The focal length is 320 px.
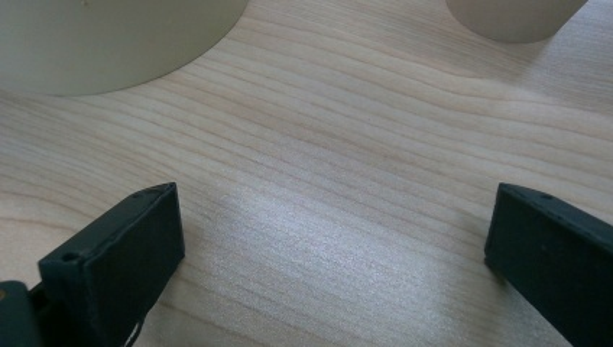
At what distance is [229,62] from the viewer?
0.434ft

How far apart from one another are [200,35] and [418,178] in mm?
102

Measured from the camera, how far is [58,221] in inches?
4.06

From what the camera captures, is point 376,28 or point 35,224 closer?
point 35,224

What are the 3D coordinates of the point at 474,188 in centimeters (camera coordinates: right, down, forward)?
(5.8, 0.5, 10.7)

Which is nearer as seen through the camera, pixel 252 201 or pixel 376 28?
pixel 252 201

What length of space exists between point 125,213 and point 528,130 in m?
0.13

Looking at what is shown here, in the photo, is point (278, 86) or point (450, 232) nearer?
point (450, 232)

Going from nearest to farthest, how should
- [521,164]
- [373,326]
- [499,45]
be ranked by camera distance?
[373,326], [521,164], [499,45]

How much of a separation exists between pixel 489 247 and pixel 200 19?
130 millimetres

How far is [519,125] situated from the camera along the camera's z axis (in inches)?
4.64

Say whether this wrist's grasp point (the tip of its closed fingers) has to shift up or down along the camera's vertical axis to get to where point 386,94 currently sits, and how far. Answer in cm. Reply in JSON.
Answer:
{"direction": "up", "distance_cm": 3.8}

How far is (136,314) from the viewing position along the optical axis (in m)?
0.07

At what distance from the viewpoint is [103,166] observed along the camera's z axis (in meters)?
0.11

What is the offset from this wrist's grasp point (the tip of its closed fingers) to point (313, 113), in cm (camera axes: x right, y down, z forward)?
(-0.6, -3.0, 0.8)

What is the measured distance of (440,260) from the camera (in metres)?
0.10

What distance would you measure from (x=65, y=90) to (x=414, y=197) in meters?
0.14

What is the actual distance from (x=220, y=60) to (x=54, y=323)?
0.360 feet

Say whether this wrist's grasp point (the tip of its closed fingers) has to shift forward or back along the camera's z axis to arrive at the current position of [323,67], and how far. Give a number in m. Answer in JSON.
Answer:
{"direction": "forward", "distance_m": 0.019}

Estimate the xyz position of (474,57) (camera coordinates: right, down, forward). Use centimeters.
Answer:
(7.2, -5.0, 13.3)

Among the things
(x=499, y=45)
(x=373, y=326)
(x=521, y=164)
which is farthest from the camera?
(x=499, y=45)

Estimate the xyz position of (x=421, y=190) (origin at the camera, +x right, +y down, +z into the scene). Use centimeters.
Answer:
(3.9, 0.6, 10.7)

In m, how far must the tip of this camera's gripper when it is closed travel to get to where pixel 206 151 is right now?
0.05

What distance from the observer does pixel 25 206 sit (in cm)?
10.5

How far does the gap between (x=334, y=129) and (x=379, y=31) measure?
0.06m

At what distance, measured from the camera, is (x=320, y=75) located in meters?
0.13

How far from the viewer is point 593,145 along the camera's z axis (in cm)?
11.4
